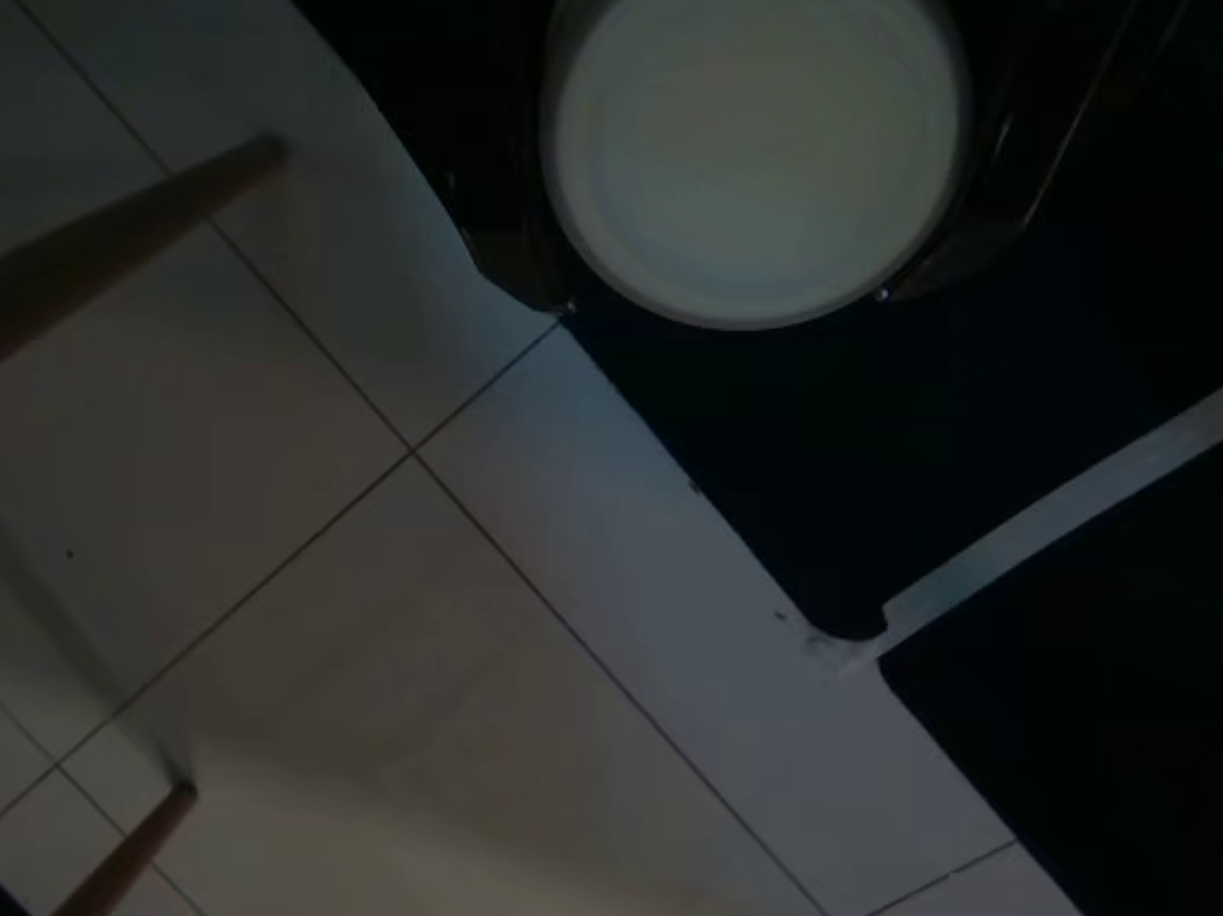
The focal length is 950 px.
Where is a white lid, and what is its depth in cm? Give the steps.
Position in the image: (757, 117)
Edges: (556, 109), (955, 153)
Size in the image = √((955 − 556)² + (153 − 109)²) = 401 px
Physical size ≈ 3.1 cm
Depth = focal length × physical size / size in the image = 950 × 3.1 / 401 = 7.3 cm
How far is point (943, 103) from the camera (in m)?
0.069
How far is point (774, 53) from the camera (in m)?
0.068
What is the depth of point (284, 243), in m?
0.846
